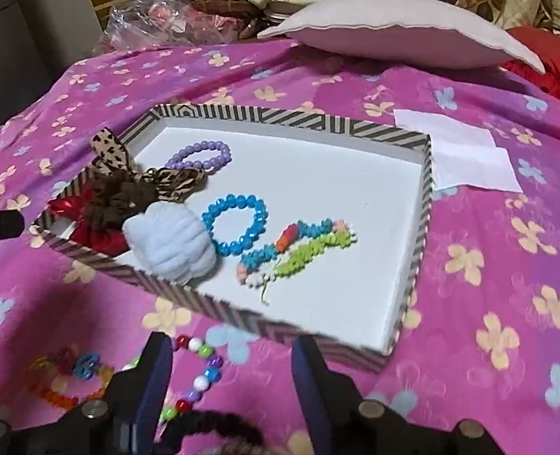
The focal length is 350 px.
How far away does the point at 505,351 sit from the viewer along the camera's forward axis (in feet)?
0.64

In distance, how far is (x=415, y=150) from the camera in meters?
0.32

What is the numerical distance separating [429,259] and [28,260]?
383 millimetres

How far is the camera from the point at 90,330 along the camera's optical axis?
23.3 cm

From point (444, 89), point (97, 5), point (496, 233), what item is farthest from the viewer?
point (97, 5)

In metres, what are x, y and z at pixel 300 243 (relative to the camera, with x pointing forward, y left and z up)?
(0.274, -0.016, -0.013)

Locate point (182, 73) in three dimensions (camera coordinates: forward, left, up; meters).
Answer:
(0.592, 0.173, 0.295)

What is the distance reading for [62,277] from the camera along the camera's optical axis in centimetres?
27.4

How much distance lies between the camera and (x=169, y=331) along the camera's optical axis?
230mm

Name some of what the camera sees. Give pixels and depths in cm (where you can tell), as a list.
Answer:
- black hair tie (238, 424)
- pale blue scrunchie (169, 241): 23.3 cm
- purple bead bracelet (200, 153)
- leopard-print bow (117, 161): 33.1 cm
- striped tray (416, 230)
- pale cushion (403, 28): 40.5 cm

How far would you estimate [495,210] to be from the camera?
0.28 metres

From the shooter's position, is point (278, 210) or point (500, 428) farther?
point (278, 210)

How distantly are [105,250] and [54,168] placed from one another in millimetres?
219

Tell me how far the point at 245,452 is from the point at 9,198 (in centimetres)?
43.8

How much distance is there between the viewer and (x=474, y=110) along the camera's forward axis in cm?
41.0

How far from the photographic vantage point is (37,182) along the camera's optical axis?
38.5cm

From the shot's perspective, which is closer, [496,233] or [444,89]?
[496,233]

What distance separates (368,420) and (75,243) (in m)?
0.26
